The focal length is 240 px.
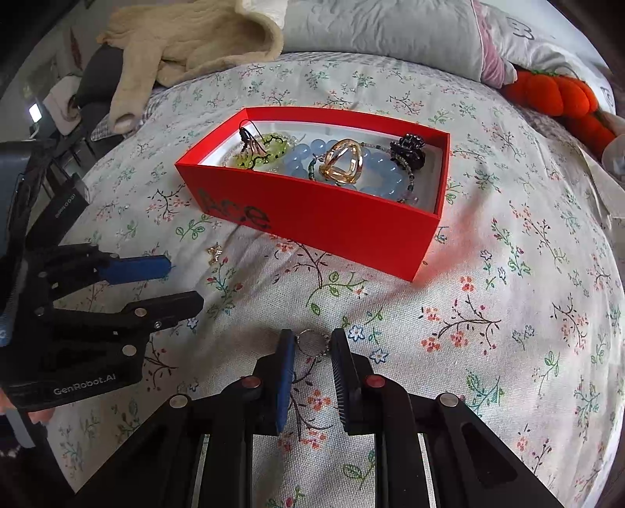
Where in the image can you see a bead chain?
(310, 343)

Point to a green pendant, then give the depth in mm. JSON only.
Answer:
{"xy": [261, 154], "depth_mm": 159}

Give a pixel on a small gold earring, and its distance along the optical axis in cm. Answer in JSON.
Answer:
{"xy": [215, 252], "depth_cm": 17.0}

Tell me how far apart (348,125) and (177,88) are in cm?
63.5

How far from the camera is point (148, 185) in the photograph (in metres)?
0.23

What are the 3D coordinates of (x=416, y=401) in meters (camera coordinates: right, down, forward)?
(0.036, 0.044, 0.069)

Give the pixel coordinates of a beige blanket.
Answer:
(187, 42)

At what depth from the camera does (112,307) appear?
0.15 m

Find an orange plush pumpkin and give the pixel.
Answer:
(558, 93)

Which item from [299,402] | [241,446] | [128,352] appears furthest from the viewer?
[299,402]

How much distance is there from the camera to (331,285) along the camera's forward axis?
13.7 cm

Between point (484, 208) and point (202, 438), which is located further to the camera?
point (484, 208)

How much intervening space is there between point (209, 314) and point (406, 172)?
14.9 centimetres

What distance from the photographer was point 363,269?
144 mm

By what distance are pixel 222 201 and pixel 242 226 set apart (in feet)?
0.09

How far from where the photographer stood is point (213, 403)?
2.71 inches

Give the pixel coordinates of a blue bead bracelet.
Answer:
(374, 176)

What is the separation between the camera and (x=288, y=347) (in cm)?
10.2

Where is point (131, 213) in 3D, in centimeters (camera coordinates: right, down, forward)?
(-19.2, -6.5, 19.6)

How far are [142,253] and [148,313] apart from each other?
111 mm

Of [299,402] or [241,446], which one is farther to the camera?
[299,402]

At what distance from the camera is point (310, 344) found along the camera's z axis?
12.5cm

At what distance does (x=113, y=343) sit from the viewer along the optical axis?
0.245 feet
